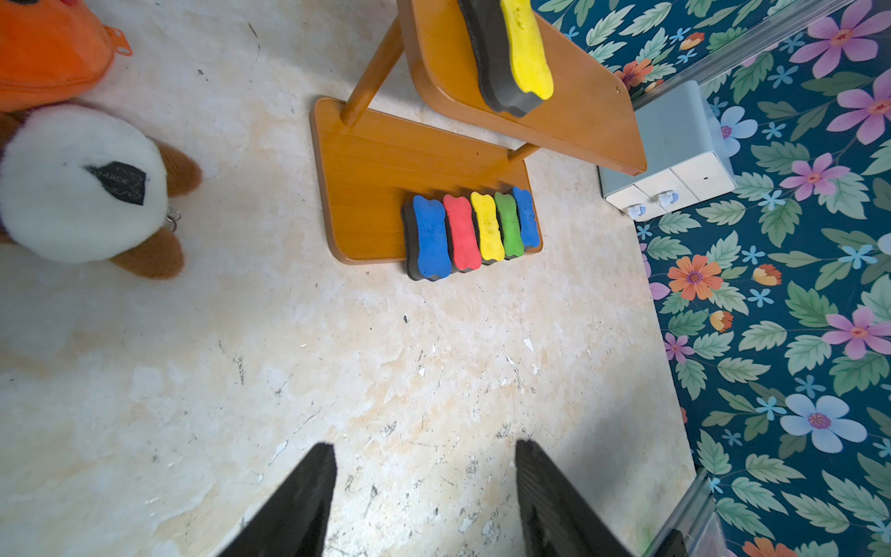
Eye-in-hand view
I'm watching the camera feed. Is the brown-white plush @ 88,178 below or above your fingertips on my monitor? Above
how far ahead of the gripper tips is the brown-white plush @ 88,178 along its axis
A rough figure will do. Around 9 centimetres
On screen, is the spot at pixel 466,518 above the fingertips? No
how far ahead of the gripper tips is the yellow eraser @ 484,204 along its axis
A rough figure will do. Around 27 centimetres
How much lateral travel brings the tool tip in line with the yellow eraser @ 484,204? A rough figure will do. 6 centimetres to the right
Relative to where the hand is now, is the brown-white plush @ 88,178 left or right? Left
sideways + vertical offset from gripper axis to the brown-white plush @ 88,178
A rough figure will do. 16 centimetres to the left and 6 centimetres up
